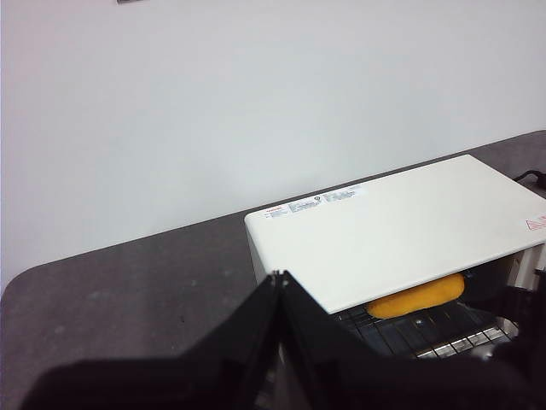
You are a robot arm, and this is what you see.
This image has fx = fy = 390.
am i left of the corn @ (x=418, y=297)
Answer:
yes
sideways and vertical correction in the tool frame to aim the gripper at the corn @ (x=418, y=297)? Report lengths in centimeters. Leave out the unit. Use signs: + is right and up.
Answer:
[14.4, -16.2]
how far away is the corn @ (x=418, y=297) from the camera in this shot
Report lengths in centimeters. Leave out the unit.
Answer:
40.7
